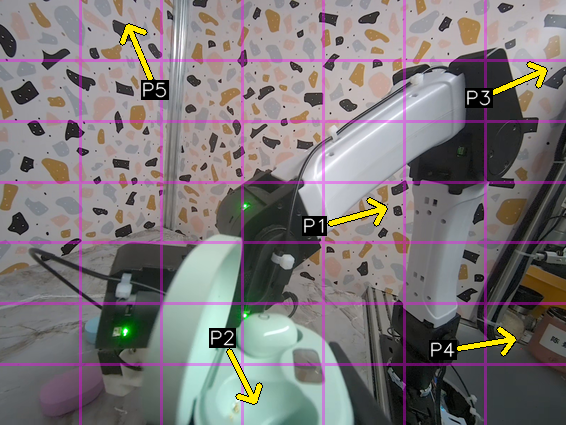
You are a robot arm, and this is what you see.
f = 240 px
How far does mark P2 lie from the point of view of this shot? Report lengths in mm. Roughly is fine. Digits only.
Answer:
61
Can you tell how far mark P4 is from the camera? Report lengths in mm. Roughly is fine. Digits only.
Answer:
618
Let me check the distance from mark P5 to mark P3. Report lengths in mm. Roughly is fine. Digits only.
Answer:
985
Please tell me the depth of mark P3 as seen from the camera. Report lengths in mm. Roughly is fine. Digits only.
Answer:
574
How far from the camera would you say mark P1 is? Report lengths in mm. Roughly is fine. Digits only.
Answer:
704
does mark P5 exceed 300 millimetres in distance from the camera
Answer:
Yes.
